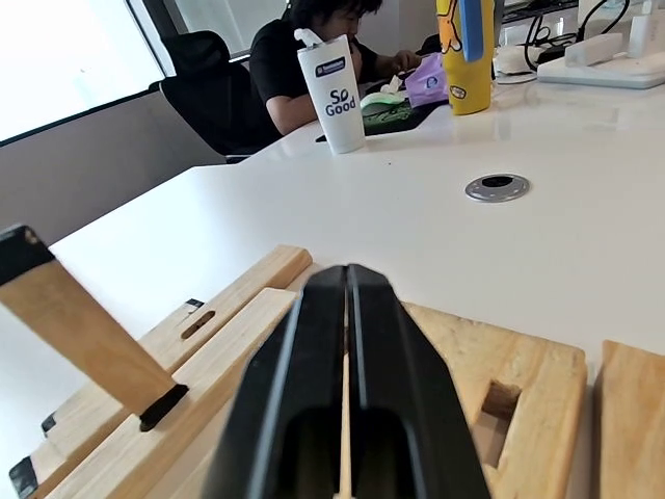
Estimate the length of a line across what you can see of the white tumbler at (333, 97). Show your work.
True span ≈ 7.3 cm
Endpoints: (313, 104), (357, 90)
Apparent span = √((357 - 313)² + (104 - 90)²) = 46 px
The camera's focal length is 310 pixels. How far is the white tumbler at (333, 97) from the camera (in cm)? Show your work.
Distance = focal length × true span / apparent span = 310 × 7.3 / 46 = 49.2 cm
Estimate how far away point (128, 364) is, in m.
0.155
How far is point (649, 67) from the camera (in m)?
0.407
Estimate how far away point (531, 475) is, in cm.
10.2
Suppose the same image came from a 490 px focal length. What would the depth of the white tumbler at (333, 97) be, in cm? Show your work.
Distance = focal length × true span / apparent span = 490 × 7.3 / 46 = 77.8 cm
